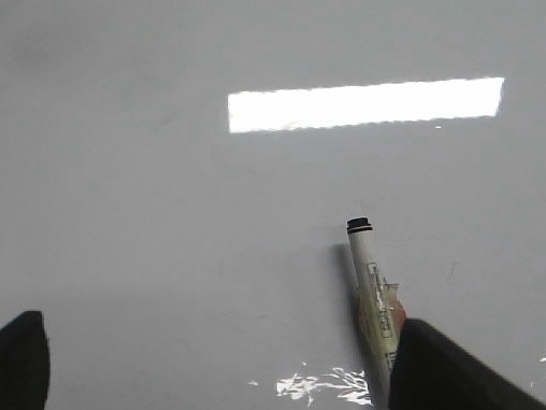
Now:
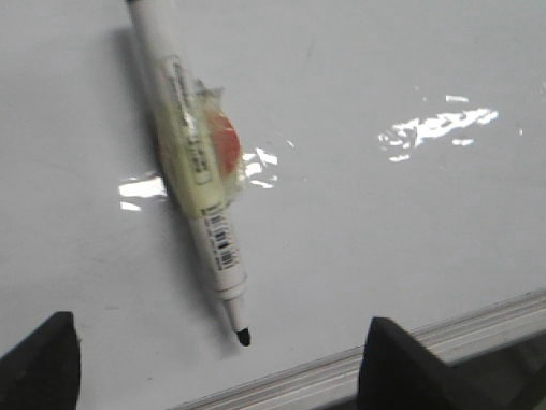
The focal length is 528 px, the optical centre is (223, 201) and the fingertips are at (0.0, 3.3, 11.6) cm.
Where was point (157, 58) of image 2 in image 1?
[364, 263]
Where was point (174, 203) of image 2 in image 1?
[365, 351]
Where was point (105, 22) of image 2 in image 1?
[330, 240]
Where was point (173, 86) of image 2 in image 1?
[372, 279]
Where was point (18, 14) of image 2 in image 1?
[286, 233]
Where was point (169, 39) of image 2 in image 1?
[371, 253]
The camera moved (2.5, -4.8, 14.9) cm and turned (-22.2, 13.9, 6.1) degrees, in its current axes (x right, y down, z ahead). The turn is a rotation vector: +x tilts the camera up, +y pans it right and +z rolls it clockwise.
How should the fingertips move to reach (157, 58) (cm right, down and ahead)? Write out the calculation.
In image 1: (364, 263)
Lens distortion: small
Corrected for the turn = (364, 263) rotated by (22.2, -13.9, -6.1) degrees = (229, 47)
Disparity in x = 229 - 157 = 72 px
Pixels from centre = 229 - 223 = 6 px
Depth = (focal length * move right - pixels from centre * move ahead) / disparity = (528 * 2.5 - 6 * 14.9) / 72 = (1320 - 89.4) / 72 = 1230.6 / 72 = 17.1 cm
Right of the camera = (x - centre x) * depth / focal length = (157 - 223) * 17.1 / 528 = -2.1 cm
Down from the camera = (y - centre y) * depth / focal length = (58 - 201) * 17.1 / 528 = -4.6 cm
Offset = (right, down, depth) - fingertips = (-2.1, -4.6, 17.1) - (0.0, 3.3, 11.6) = (-2.1, -7.9, 5.5) cm
If I closed now, would that point be between the fingertips? no
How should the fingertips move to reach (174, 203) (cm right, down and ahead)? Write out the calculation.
In image 1: (365, 351)
Lens distortion: small
Corrected for the turn = (365, 351) rotated by (22.2, -13.9, -6.1) degrees = (234, 132)
Disparity in y = 132 - 203 = -71 px
Pixels from centre = 132 - 201 = -69 px
Depth = (focal length * move down - pixels from centre * move ahead) / disparity = (528 * (-4.8) - (-69) * 14.9) / (-71) = (-2534.4 - (-1028.1)) / (-71) = -1506.3 / (-71) = 21.2 cm
Right of the camera = (x - centre x) * depth / focal length = (174 - 223) * 21.2 / 528 = -2.0 cm
Down from the camera = (y - centre y) * depth / focal length = (203 - 201) * 21.2 / 528 = 0.1 cm
Offset = (right, down, depth) - fingertips = (-2.0, 0.1, 21.2) - (0.0, 3.3, 11.6) = (-2.0, -3.2, 9.6) cm
If I closed now, would that point be between the fingertips? no
